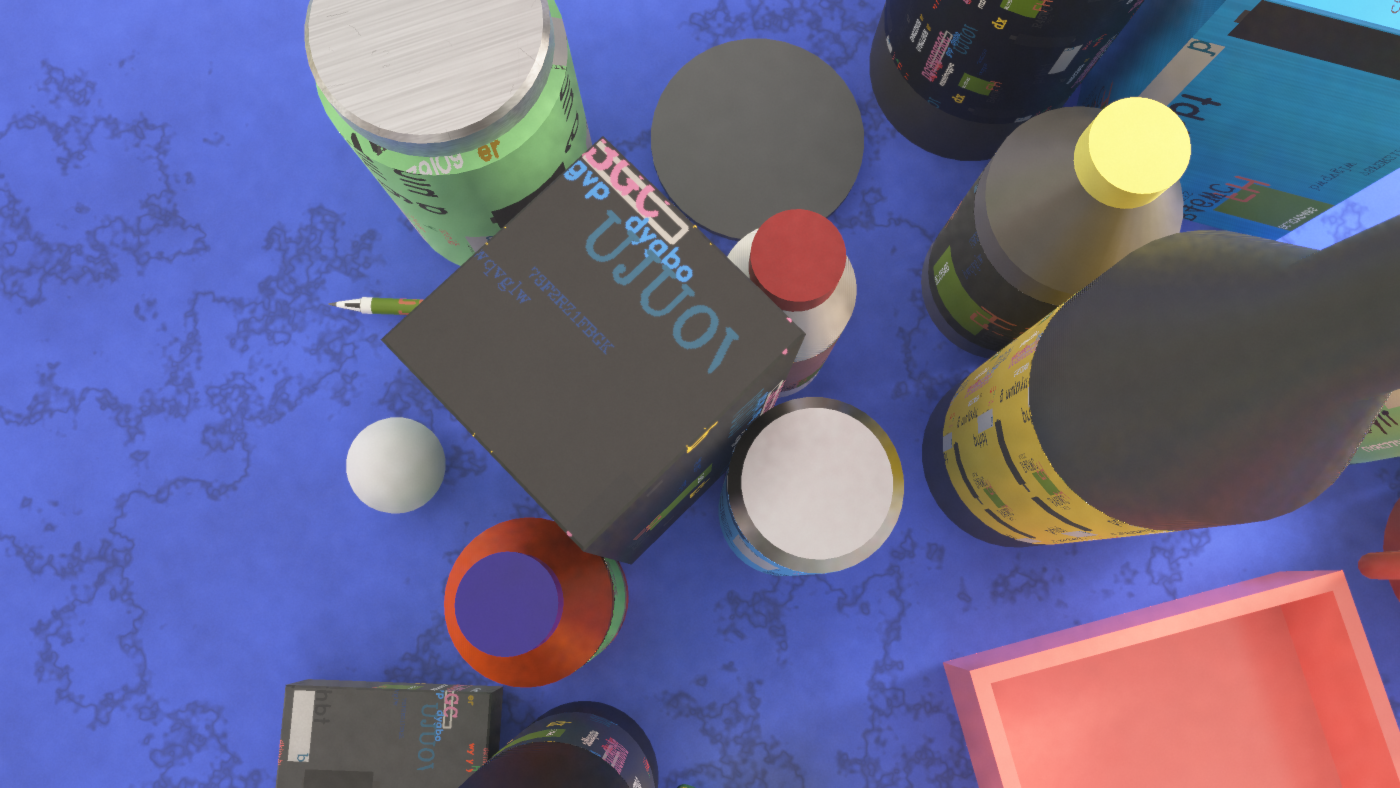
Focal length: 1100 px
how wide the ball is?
37 mm

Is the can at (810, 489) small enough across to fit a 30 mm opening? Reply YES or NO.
NO

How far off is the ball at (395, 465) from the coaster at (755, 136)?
208 mm

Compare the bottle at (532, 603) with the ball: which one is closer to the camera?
The bottle

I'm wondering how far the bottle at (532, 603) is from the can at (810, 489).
88 mm

